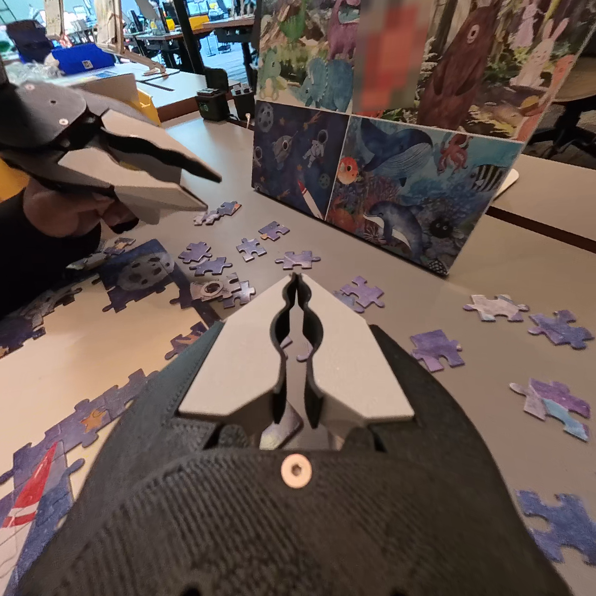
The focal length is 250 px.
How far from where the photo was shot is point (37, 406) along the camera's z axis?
0.200 m

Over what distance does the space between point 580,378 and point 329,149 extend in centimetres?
29.4

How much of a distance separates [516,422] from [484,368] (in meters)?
0.037

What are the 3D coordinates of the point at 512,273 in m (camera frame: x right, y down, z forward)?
(0.204, -0.023, 0.237)

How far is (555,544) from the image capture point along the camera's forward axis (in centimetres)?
12.6

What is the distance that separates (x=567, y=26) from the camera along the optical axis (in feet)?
0.486

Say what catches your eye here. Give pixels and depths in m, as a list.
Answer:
- puzzle board (80, 339): 0.239 m

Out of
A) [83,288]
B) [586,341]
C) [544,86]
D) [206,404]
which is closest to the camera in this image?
[206,404]

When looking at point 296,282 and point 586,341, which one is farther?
point 586,341

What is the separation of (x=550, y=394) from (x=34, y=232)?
0.448 metres

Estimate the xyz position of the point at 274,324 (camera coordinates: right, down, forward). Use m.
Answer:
(-0.009, 0.010, 0.095)

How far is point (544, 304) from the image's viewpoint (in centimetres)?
21.3

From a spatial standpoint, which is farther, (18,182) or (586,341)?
(18,182)

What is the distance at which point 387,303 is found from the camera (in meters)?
0.231

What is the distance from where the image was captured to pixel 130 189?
189 mm

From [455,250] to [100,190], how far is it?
29.3 cm

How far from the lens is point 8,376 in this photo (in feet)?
0.724

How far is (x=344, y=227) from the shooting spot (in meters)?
0.297
